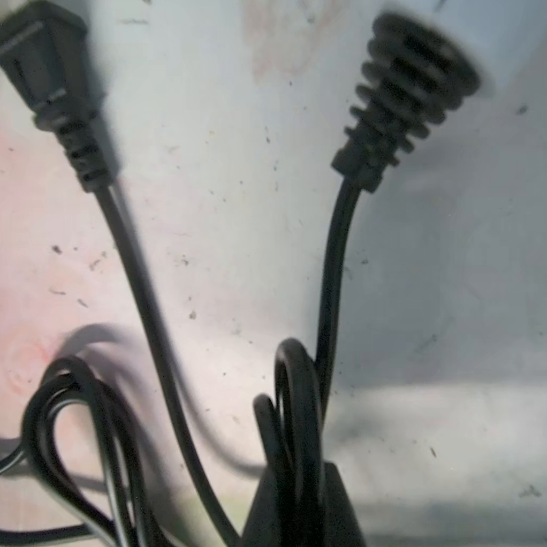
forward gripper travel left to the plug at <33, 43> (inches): 2.0
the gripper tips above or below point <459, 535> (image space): above
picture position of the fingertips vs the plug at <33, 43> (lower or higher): lower
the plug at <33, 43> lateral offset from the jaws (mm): 71 to the left
